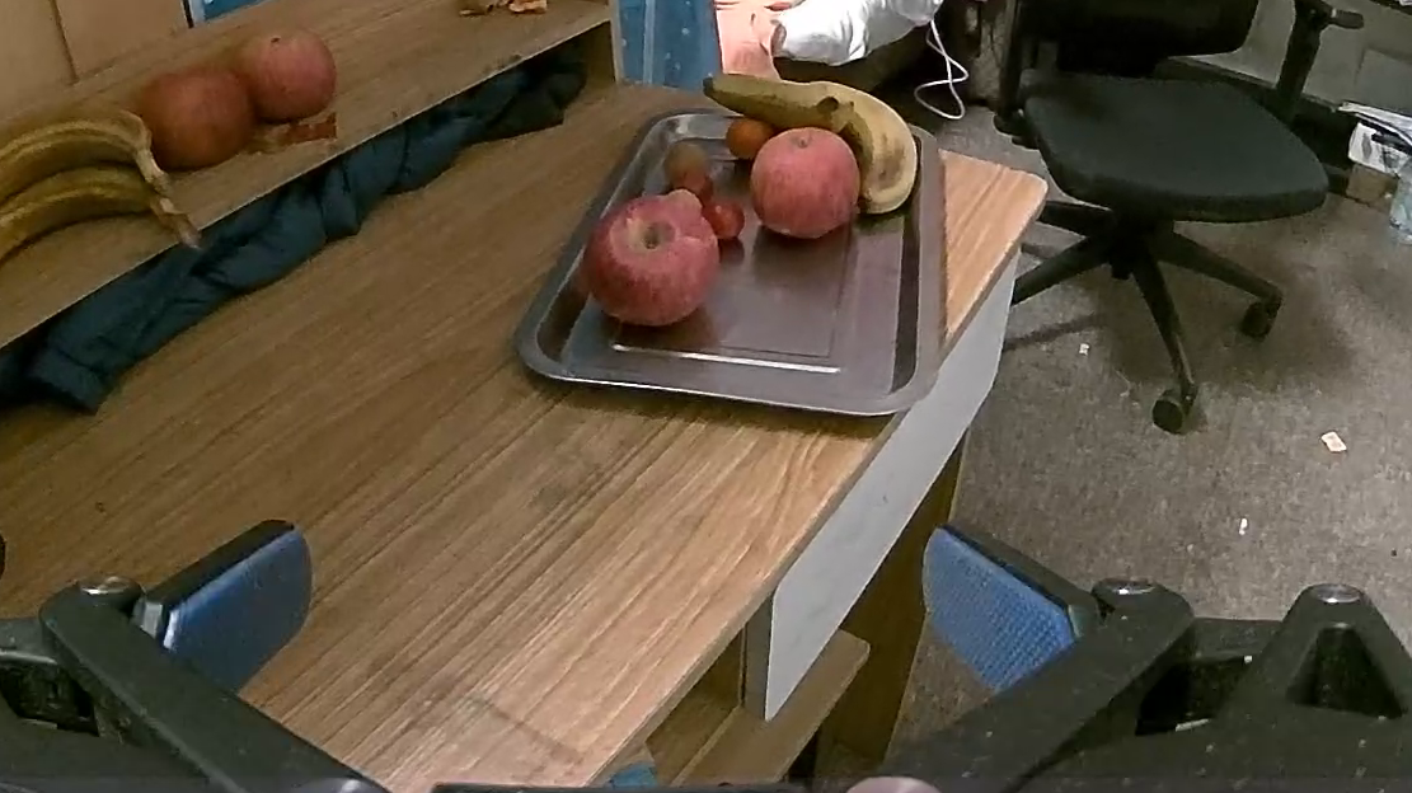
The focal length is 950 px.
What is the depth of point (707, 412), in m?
0.44
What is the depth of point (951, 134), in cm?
222.0
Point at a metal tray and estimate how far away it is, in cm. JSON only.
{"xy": [829, 323], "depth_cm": 48.7}
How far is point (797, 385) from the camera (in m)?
0.44
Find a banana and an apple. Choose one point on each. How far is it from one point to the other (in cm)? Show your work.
Banana: pixel (94, 191), depth ~ 49.5 cm
Apple: pixel (652, 254), depth ~ 47.2 cm
Difference across the image ~ 32.5 cm
Depth difference = 49.5 - 47.2 = 2.3 cm
Distance = sqrt(difference across the image**2 + depth difference**2) = sqrt(32.5**2 + 2.3**2) = 32.6 cm
